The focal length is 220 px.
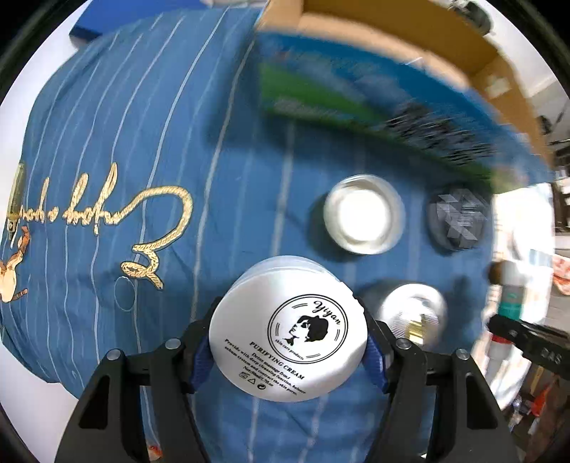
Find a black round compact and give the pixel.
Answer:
[458, 219]

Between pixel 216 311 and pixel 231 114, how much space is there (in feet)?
0.66

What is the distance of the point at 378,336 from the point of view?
0.08m

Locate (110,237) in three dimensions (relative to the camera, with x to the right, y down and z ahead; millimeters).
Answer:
(-199, -4, 186)

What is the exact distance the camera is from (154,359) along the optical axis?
6.5 cm

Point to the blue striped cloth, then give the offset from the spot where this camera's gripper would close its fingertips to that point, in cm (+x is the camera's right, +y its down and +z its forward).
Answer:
(142, 124), offset (-17.4, -17.5, 6.2)

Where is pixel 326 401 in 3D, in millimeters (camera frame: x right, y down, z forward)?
(43, 178, 191)

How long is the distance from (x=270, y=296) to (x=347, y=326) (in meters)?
0.04

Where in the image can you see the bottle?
(511,295)

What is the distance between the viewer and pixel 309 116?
0.20m

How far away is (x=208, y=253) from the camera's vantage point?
0.19 meters

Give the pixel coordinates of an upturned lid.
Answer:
(363,217)

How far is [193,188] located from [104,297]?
172 millimetres

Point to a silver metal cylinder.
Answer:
(415, 313)

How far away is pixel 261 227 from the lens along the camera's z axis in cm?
19.5

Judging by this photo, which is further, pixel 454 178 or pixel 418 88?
pixel 454 178

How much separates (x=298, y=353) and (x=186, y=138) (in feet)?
0.72

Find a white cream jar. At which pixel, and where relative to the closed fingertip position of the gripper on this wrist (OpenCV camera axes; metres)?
[288, 327], offset (0.001, 0.002, -0.041)

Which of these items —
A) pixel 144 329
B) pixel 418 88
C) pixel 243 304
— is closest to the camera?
pixel 243 304

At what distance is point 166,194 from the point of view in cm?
19.2

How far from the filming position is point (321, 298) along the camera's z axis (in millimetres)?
89

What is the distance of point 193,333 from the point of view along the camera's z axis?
0.286ft

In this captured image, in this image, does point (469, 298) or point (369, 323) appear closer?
point (369, 323)
